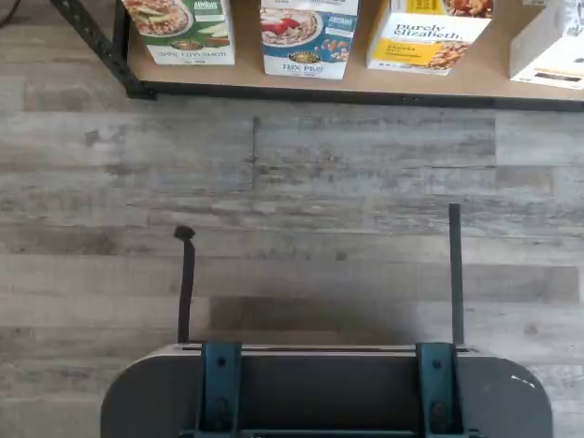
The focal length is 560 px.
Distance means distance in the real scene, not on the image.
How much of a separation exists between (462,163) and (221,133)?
0.42m

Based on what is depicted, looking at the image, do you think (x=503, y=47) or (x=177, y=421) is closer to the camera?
(x=177, y=421)

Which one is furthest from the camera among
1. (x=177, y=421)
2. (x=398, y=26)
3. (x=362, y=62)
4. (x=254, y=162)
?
(x=254, y=162)

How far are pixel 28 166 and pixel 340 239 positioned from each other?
55.3 centimetres

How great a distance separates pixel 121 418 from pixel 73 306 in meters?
0.39

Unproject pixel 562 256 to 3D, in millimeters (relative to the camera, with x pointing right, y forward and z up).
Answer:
(463, 964, -64)

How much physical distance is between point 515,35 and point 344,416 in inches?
26.65

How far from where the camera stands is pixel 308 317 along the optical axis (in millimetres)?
958

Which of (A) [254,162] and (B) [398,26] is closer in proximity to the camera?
(B) [398,26]

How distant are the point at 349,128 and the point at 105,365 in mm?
582

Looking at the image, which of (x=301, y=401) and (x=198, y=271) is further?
(x=198, y=271)

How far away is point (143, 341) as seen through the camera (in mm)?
958

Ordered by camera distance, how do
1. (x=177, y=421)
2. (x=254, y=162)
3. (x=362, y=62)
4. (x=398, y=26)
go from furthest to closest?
(x=254, y=162), (x=362, y=62), (x=398, y=26), (x=177, y=421)

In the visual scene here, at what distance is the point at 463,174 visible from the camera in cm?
97.7

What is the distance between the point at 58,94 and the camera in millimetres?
997

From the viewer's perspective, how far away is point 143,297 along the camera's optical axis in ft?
3.16

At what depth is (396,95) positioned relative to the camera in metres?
0.93

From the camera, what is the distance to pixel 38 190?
981 mm

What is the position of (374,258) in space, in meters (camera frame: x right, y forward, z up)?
(0.141, 0.964, -0.067)

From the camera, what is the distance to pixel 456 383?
23.60 inches

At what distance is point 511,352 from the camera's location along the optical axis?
37.41 inches

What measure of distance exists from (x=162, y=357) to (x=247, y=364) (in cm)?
9.5

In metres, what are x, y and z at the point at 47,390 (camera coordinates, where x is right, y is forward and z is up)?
(-0.409, 0.949, -0.287)
